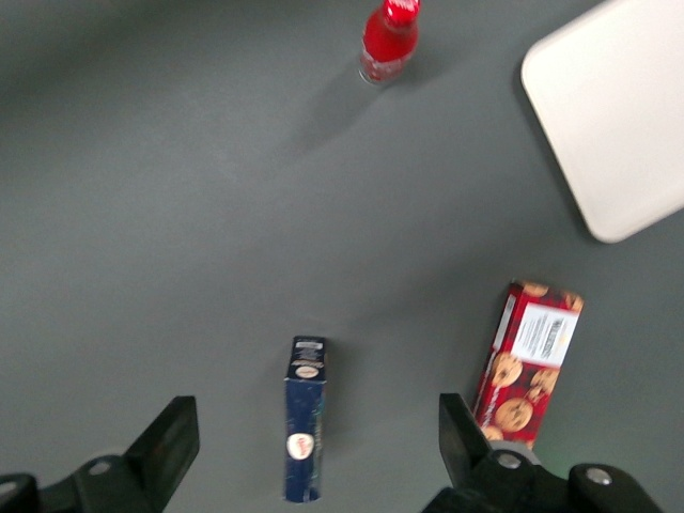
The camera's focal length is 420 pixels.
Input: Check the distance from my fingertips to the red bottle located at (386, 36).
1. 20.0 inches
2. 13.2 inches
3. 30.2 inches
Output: 2.
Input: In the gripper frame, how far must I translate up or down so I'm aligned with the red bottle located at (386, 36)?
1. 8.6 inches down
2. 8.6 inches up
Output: 2.
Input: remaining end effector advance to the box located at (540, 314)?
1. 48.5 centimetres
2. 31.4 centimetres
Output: 2.
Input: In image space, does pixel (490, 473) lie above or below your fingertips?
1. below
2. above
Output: 1.
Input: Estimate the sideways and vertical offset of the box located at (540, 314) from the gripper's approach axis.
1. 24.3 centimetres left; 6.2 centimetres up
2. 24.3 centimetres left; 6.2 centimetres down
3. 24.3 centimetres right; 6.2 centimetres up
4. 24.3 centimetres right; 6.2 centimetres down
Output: 4.
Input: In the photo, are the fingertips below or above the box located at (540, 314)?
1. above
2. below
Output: 2.
